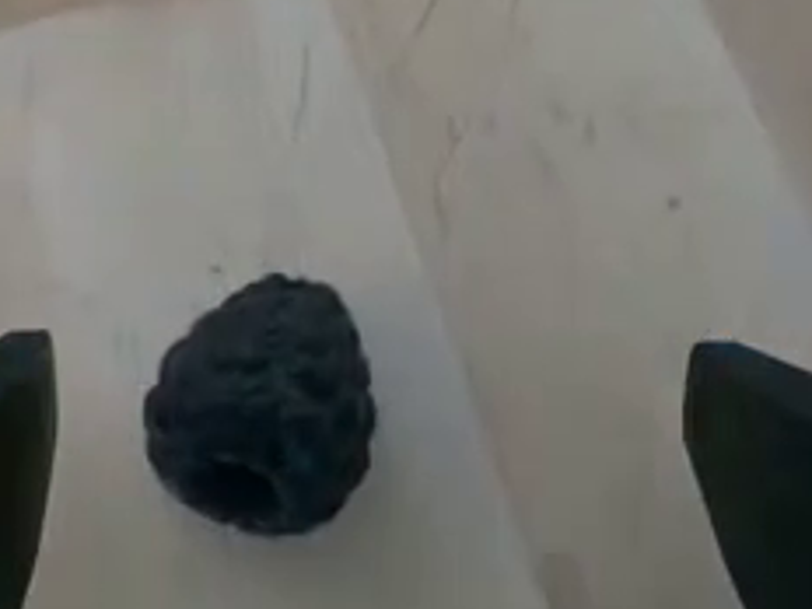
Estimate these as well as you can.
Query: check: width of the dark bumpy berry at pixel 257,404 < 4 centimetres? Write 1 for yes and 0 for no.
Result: 1
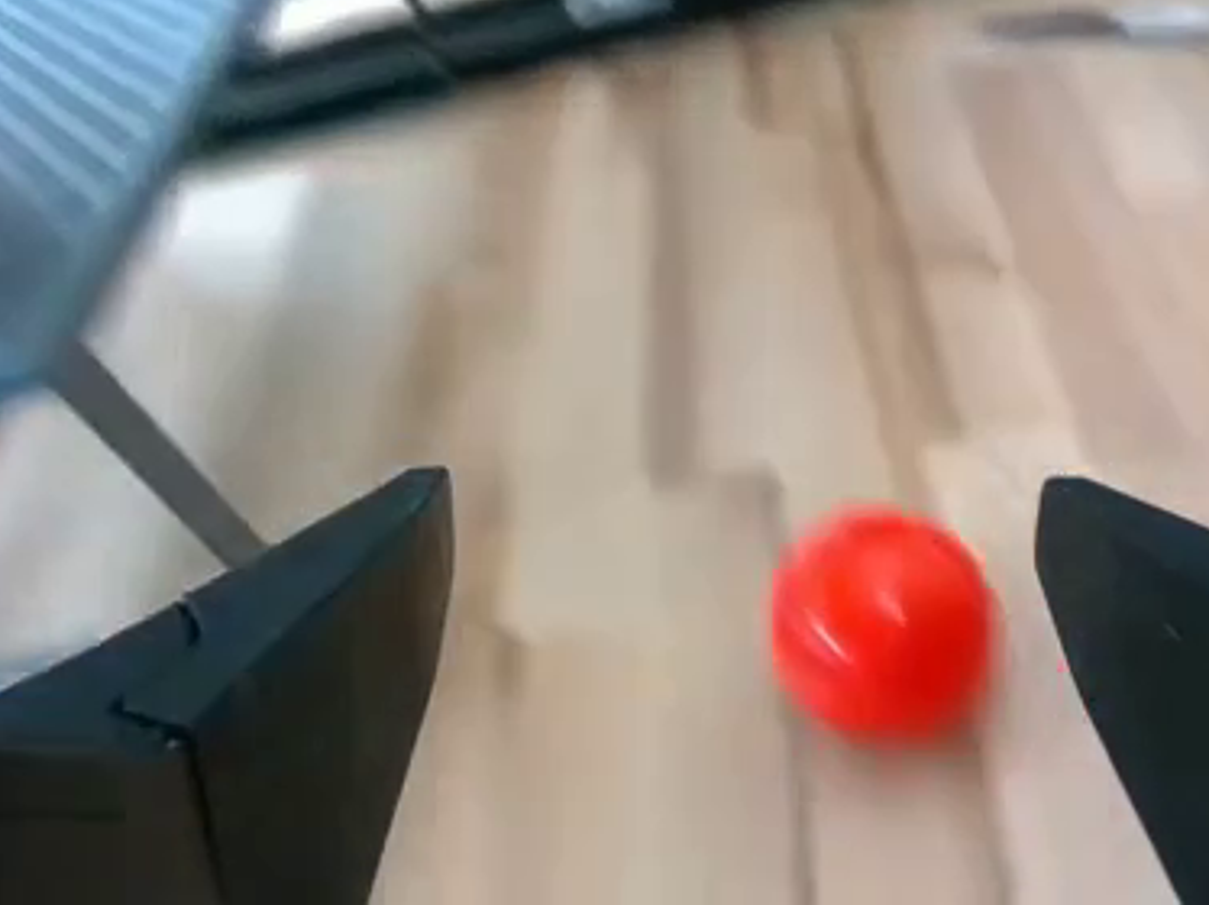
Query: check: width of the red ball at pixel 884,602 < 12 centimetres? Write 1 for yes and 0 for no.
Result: 1
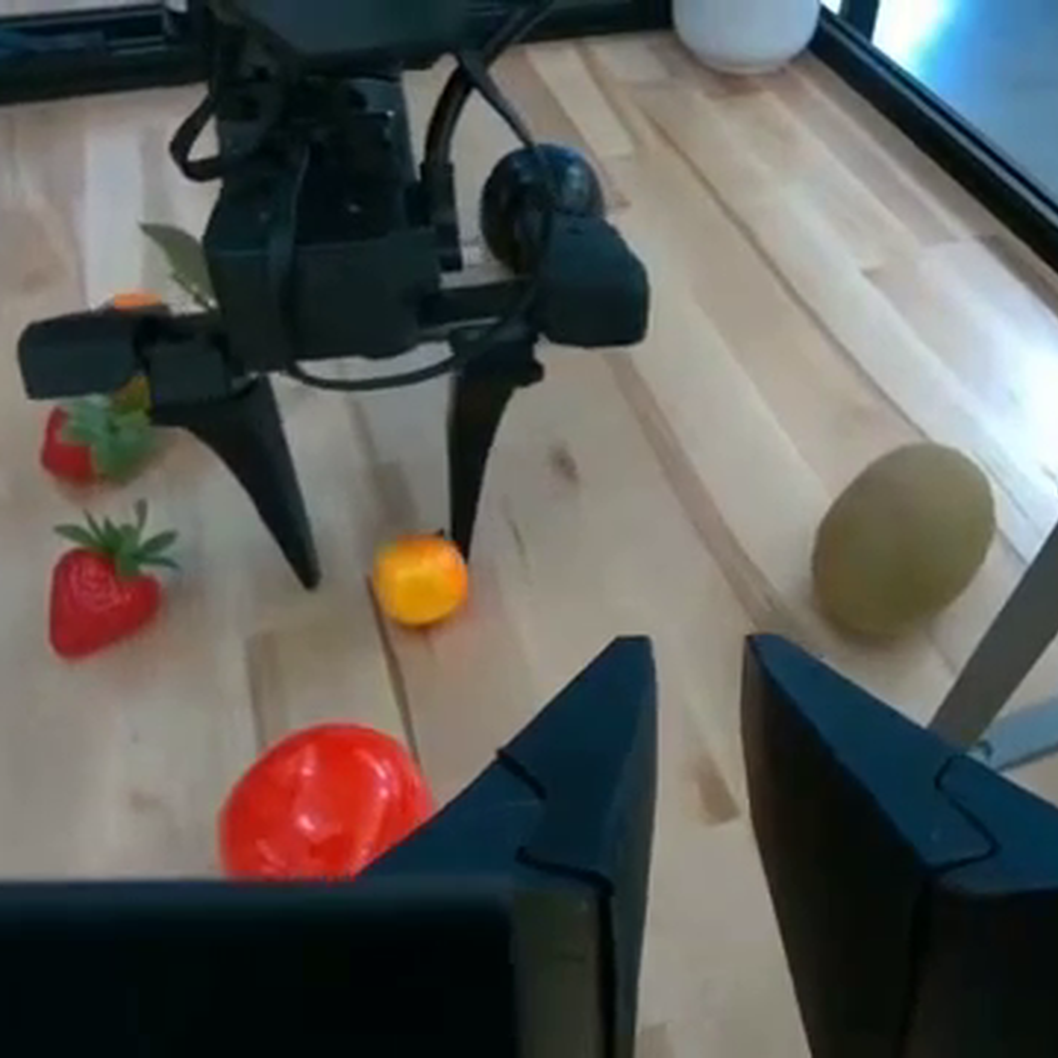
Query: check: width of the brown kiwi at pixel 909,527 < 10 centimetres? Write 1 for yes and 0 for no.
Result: 1
